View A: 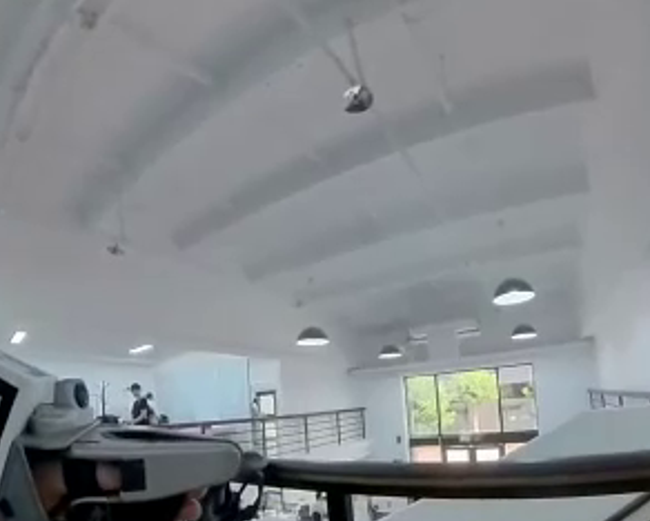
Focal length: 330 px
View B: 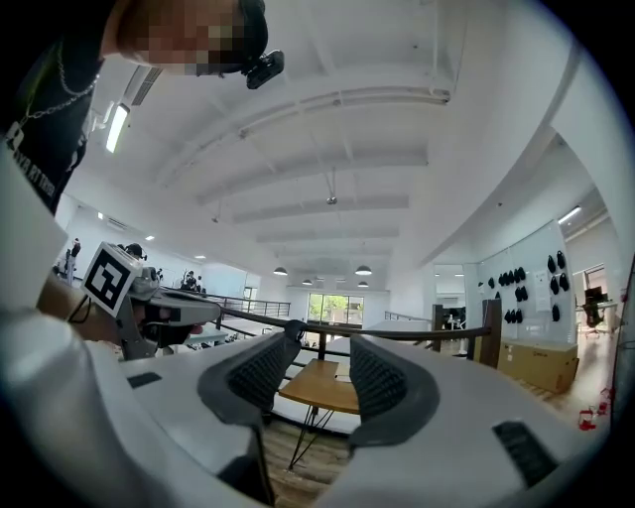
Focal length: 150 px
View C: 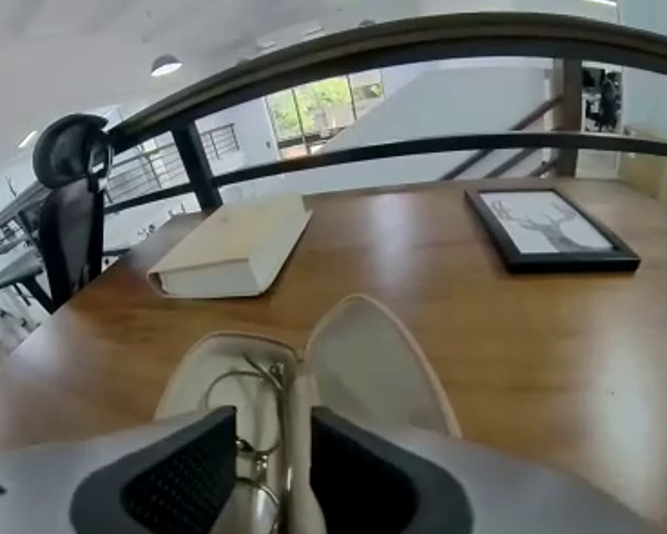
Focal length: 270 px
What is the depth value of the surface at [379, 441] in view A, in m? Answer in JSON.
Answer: {"result_m": 5.65}
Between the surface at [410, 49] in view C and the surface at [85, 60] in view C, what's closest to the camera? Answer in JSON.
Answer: {"result": "surface at [410, 49] in view C"}
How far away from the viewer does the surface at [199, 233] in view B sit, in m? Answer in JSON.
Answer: {"result_m": 4.68}
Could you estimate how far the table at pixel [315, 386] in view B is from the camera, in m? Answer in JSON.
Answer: {"result_m": 0.71}
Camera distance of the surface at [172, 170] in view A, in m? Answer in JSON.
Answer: {"result_m": 3.76}
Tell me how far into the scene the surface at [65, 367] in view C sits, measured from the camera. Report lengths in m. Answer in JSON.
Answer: {"result_m": 0.21}
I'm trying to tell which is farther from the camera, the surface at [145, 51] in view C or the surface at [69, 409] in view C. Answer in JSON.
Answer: {"result": "surface at [145, 51] in view C"}
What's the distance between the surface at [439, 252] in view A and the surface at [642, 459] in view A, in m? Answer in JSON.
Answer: {"result_m": 5.11}
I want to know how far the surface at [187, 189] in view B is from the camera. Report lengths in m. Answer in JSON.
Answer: {"result_m": 3.05}
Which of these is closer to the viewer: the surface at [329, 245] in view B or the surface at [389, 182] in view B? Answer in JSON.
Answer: {"result": "surface at [389, 182] in view B"}
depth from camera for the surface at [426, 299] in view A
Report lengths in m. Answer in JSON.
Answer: {"result_m": 5.95}
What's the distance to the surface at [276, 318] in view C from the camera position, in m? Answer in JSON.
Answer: {"result_m": 0.24}
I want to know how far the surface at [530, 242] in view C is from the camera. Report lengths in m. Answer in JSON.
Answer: {"result_m": 0.27}
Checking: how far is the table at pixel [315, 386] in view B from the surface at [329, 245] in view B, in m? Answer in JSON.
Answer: {"result_m": 5.36}
